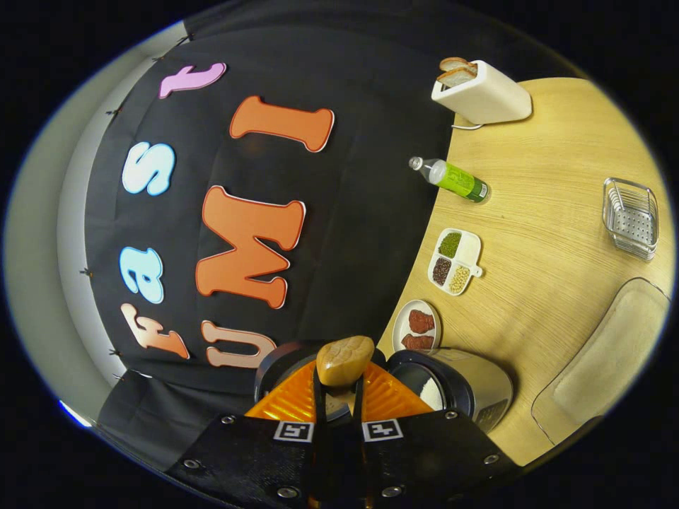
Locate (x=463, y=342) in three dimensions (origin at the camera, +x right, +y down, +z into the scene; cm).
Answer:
(28.0, 22.1, 41.6)

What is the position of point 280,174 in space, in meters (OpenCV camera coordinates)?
(-0.166, -0.259, 0.590)

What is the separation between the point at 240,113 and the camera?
1.647 ft

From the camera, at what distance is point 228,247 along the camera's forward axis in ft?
2.04

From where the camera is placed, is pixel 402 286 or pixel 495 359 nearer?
pixel 495 359

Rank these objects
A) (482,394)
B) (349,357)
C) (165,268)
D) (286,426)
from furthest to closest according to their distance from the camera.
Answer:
(165,268) → (482,394) → (349,357) → (286,426)

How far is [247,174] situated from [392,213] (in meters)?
0.46

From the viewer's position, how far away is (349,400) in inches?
4.12

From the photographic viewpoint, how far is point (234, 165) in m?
0.56

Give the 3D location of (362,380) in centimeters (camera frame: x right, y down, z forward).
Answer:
(1.3, 7.8, 10.5)

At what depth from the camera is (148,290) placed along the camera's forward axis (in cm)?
59.4

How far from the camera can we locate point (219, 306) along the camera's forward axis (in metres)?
0.67

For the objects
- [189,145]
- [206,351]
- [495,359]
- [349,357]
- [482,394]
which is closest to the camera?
[349,357]

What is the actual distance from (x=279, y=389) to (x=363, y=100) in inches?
30.59

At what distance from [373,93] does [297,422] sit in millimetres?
820

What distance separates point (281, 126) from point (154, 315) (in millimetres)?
878

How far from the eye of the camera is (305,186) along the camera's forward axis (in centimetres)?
61.4

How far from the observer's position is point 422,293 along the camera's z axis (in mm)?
648

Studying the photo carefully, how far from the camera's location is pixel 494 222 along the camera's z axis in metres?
0.41

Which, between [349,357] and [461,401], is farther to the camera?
[461,401]

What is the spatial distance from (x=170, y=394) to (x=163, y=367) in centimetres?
18.6

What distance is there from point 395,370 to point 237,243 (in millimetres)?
561

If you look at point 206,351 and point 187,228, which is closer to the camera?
point 187,228
